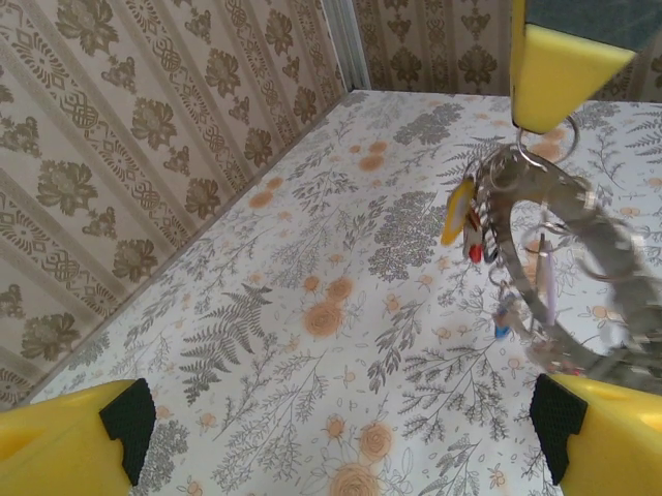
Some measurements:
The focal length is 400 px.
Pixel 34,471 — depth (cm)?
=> The depth is 6.0 centimeters.
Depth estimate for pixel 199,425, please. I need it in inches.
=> The camera is 15.6 inches from pixel 199,425.
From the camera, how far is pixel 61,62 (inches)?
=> Looks like 18.0 inches.
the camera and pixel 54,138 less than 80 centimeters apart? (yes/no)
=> yes
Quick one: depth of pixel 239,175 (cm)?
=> Pixel 239,175 sits about 69.7 centimeters away.
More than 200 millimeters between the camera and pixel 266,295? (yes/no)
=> yes
